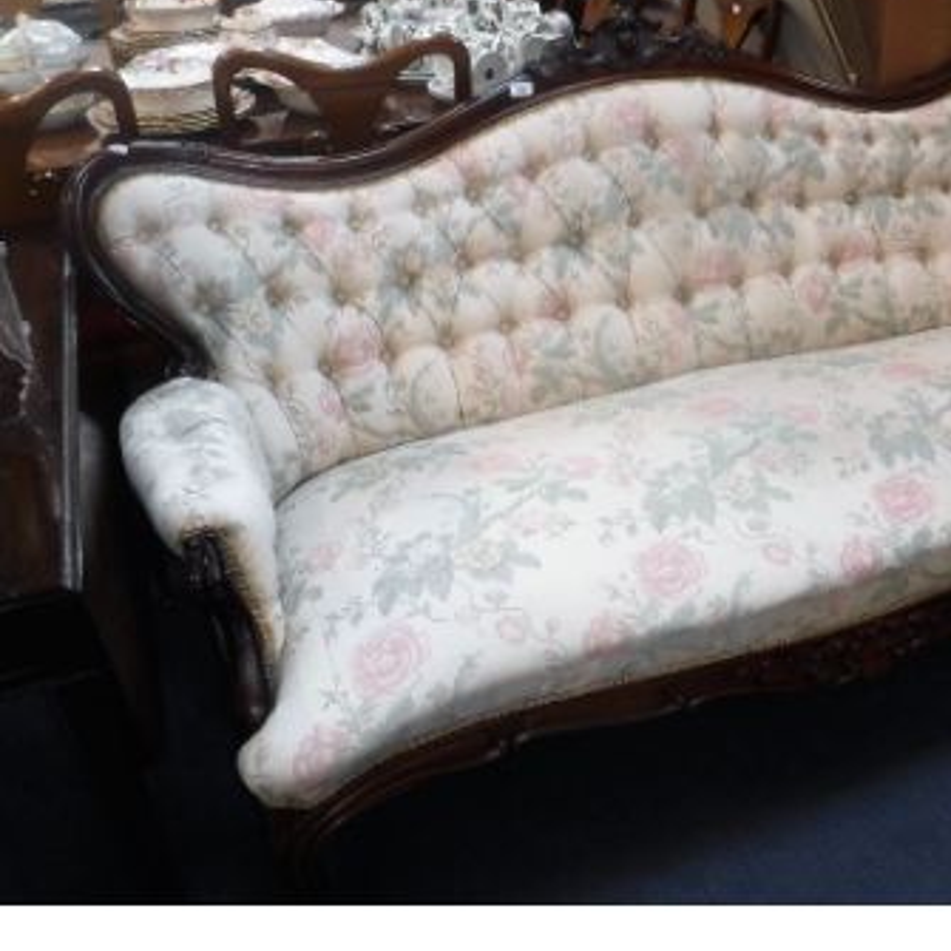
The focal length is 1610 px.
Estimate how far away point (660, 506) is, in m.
2.38
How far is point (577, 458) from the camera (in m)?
2.47
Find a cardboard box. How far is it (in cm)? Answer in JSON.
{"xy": [943, 4], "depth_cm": 301.5}
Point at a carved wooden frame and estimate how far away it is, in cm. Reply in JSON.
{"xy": [711, 677], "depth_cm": 235.6}
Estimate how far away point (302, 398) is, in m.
2.47
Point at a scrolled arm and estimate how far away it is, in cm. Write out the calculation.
Position in the image: (208, 489)
Edge pixels: (160, 387), (279, 651)
Apparent size = √((279 − 160)² + (651 − 387)²) = 290 px
Physical size ≈ 38.9 cm
Depth = focal length × physical size / apparent size = 1610 × 38.9 / 290 = 216.0 cm
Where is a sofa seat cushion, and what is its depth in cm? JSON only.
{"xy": [702, 529], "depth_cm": 235.3}
